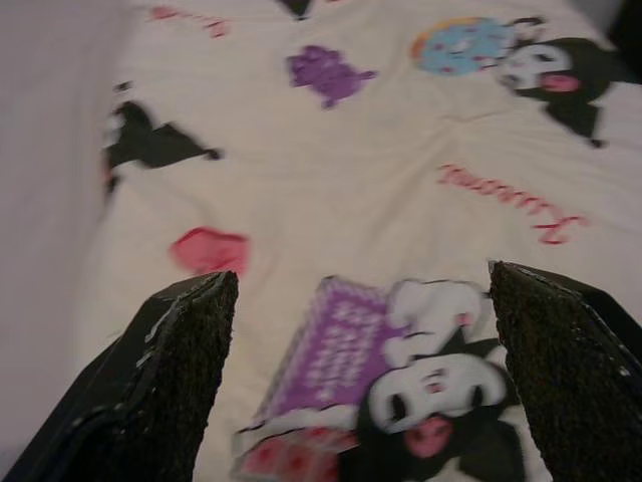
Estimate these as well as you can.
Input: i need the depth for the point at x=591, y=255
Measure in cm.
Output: About 36.2 cm from the camera.
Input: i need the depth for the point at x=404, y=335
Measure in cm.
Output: About 32.7 cm from the camera.
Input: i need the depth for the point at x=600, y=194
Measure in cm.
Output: About 39.9 cm from the camera.
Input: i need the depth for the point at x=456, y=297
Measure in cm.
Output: About 34.2 cm from the camera.
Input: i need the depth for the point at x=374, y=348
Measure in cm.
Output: About 32.4 cm from the camera.
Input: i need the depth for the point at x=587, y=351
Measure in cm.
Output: About 6.8 cm from the camera.
